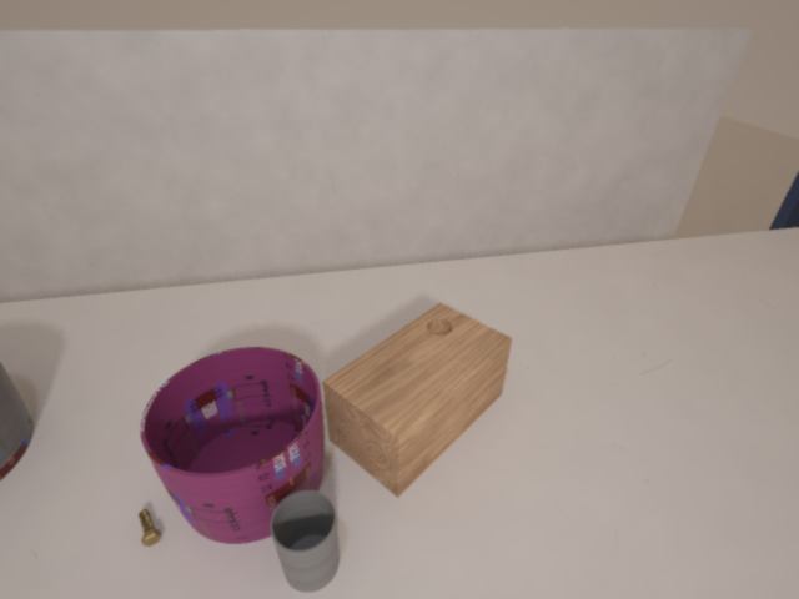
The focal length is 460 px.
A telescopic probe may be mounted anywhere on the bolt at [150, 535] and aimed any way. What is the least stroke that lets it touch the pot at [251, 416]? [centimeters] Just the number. 1.5
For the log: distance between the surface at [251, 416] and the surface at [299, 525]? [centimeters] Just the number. 10.5
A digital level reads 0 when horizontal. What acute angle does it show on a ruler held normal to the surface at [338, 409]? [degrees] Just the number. 0
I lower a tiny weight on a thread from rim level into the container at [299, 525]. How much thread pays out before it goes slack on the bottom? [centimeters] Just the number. 4.4
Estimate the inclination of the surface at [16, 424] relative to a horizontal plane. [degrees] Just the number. 87
